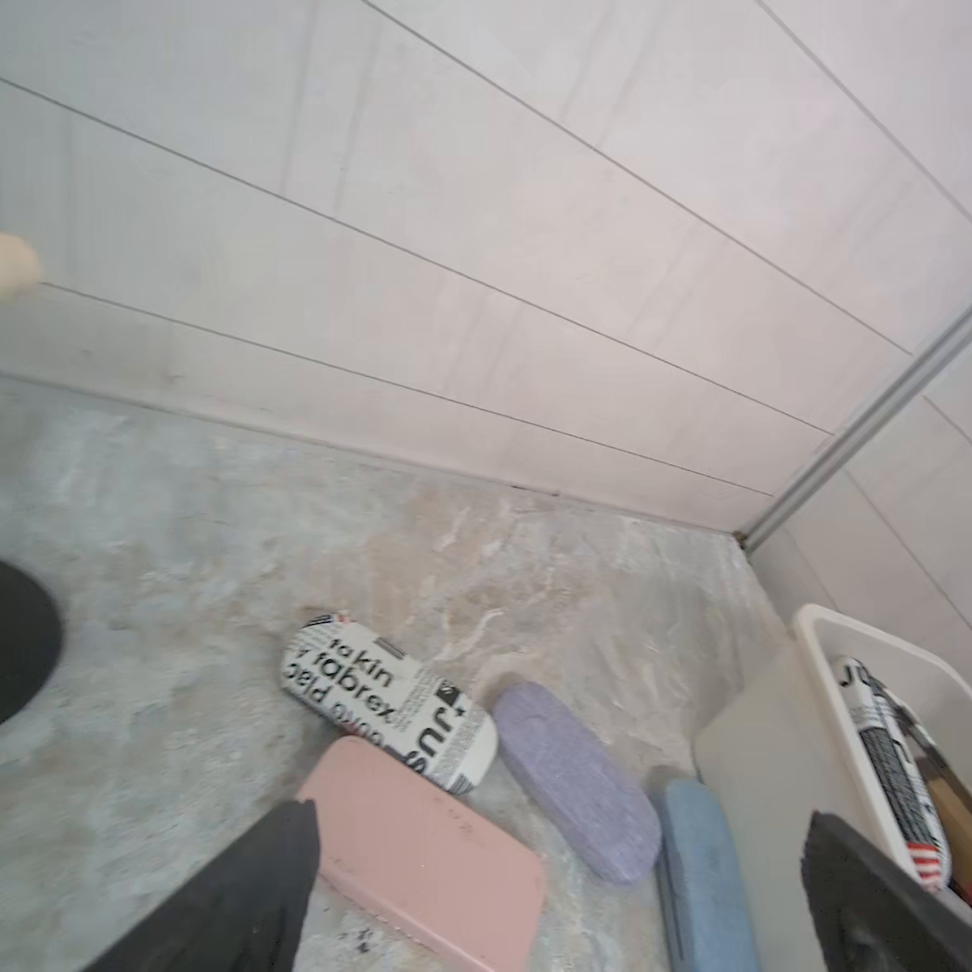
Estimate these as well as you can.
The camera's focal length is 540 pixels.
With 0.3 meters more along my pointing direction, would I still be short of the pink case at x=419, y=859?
No
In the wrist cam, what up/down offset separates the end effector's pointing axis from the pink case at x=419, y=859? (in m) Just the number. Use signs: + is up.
-0.227
